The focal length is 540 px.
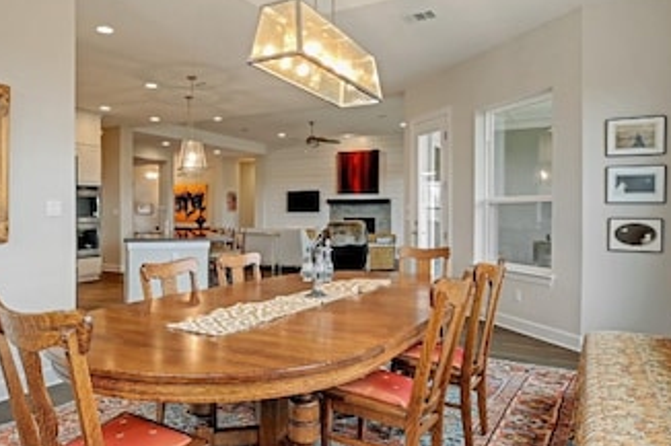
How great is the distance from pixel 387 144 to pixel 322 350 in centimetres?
1107

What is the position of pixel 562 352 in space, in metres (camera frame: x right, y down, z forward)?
(1.76, 1.02, 4.57)

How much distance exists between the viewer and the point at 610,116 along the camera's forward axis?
4.42 m

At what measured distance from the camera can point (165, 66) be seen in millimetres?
5629

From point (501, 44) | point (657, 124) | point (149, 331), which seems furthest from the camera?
point (501, 44)

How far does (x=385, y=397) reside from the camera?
2.12 metres

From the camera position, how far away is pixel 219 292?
2839mm

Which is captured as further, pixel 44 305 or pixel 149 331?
pixel 44 305

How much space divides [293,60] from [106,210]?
817 centimetres

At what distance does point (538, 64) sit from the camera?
16.2 ft

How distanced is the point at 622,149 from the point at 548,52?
41.3 inches

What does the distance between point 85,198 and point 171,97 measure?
7.67 feet

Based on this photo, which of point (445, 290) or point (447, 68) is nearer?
point (445, 290)

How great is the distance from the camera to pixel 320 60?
2615 millimetres

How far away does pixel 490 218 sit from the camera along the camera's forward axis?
5746 millimetres

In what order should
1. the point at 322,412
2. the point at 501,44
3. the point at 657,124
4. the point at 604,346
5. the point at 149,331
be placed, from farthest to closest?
the point at 501,44, the point at 657,124, the point at 604,346, the point at 322,412, the point at 149,331

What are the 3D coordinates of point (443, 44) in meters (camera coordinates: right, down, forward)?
(0.99, -1.72, 5.30)

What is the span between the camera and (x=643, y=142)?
4348 mm

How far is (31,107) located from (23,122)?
4.3 inches

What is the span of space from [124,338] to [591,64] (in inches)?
161

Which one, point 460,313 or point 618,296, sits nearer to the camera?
point 460,313

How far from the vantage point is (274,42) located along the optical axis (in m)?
2.54

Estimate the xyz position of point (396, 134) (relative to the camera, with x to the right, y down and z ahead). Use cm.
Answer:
(126, -199, 1226)
